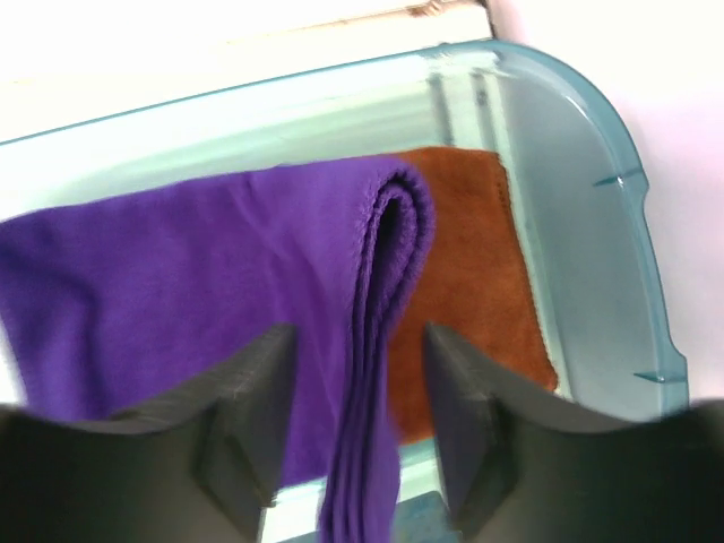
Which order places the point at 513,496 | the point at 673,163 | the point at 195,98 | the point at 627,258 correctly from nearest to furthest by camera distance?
the point at 513,496
the point at 673,163
the point at 627,258
the point at 195,98

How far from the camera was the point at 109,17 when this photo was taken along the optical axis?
0.261m

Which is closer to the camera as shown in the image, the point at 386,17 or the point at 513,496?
the point at 513,496

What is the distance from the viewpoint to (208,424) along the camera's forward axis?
6.7 centimetres

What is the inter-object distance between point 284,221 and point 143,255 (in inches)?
3.13

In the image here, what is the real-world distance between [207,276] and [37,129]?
135mm

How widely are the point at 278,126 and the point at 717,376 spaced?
0.861 feet

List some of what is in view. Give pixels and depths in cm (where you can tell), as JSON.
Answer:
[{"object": "teal tray", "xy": [587, 226]}, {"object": "folded purple towel", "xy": [170, 283], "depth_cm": 24.5}, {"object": "rust-orange towel", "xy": [470, 294], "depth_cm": 26.7}]

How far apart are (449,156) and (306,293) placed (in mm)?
117

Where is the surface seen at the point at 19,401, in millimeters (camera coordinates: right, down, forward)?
(-181, 70, 234)

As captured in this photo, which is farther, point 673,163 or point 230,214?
point 230,214

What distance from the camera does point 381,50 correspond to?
0.277 metres

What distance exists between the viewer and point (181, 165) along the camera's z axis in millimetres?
267

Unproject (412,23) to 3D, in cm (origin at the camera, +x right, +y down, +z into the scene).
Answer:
(3.3, -15.6, 27.9)

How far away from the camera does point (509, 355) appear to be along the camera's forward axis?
270mm

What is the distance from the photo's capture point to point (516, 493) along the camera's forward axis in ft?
0.196

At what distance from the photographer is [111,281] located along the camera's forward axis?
240 millimetres

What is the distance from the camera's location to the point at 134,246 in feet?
0.792
